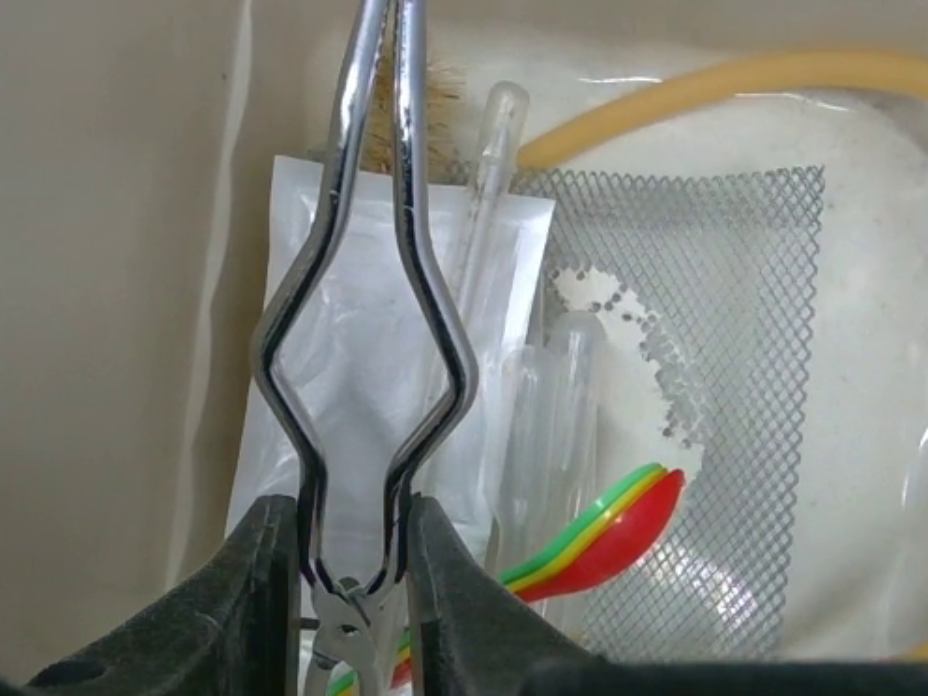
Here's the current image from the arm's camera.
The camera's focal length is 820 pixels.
**In order to align with the amber rubber tubing coil, should the arm translate left or right? Tell me briefly.**
Looks like right.

**How much distance separates the camera from the amber rubber tubing coil? Answer in a sentence.**
The camera is 0.176 meters from the amber rubber tubing coil.

